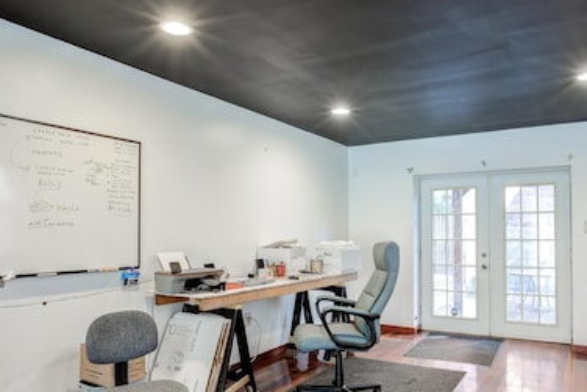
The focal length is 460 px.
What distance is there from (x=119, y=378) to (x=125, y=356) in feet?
0.42

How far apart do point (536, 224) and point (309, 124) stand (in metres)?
2.75

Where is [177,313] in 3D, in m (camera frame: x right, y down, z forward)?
(-0.86, 0.90, 3.57)

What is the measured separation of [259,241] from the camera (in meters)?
4.50

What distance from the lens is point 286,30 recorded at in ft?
8.85

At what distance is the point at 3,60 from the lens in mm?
2784

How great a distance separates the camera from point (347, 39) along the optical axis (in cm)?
278

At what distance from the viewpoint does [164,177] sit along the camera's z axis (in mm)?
3600

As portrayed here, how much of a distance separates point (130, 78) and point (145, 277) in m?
1.39

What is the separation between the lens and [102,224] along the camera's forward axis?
3134mm

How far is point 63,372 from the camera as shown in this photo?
114 inches

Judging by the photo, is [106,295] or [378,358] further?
[378,358]

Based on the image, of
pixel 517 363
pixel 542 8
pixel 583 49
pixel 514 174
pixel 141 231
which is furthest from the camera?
pixel 514 174

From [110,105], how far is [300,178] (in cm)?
230

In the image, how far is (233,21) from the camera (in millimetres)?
2620

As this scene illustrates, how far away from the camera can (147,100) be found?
3.54 m

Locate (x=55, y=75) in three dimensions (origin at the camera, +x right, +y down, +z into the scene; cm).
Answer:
(-140, -71, 300)

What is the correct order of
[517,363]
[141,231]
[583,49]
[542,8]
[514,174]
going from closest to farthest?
[542,8], [583,49], [141,231], [517,363], [514,174]

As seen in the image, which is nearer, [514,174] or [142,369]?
[142,369]

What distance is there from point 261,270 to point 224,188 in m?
0.82

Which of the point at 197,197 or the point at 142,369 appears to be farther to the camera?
the point at 197,197

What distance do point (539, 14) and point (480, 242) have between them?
330 centimetres

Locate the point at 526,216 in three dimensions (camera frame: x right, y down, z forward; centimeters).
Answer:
(265, 23, 490)
